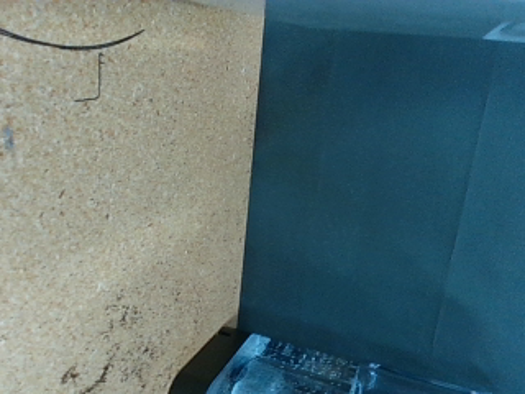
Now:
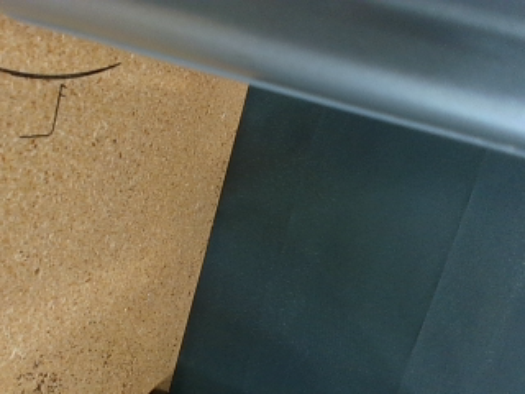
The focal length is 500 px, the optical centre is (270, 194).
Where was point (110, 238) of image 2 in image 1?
[162, 188]
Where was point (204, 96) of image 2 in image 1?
[222, 52]
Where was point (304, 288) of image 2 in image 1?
[342, 218]
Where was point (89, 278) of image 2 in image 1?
[150, 223]
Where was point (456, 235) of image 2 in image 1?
[478, 144]
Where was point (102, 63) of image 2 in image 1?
[129, 31]
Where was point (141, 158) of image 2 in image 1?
[176, 114]
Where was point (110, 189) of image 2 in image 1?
[155, 144]
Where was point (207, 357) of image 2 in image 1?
[265, 294]
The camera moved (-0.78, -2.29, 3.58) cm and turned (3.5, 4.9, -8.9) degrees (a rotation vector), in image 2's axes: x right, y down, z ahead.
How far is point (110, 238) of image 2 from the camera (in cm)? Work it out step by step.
Match in image 1: (162, 188)
Lens distortion: small
Without the rotation = (162, 188) rotated by (-3.5, -4.9, 8.9) degrees = (116, 198)
Disparity in y = 198 - 238 = -40 px
Pixels from centre = 198 - 194 = 4 px
Depth = (focal length * move down - pixels from centre * move ahead) / disparity = (500 * (-2.29) - 4 * 3.58) / (-40) = (-1145 - 14.32) / (-40) = -1159.32 / (-40) = 29.0 cm
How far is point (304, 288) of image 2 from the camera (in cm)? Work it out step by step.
Match in image 1: (342, 218)
Lens distortion: small
Without the rotation = (342, 218) rotated by (-3.5, -4.9, 8.9) degrees = (292, 256)
Disparity in y = 256 - 288 = -32 px
Pixels from centre = 256 - 194 = 62 px
Depth = (focal length * move down - pixels from centre * move ahead) / disparity = (500 * (-2.29) - 62 * 3.58) / (-32) = (-1145 - 221.96) / (-32) = -1366.96 / (-32) = 42.7 cm
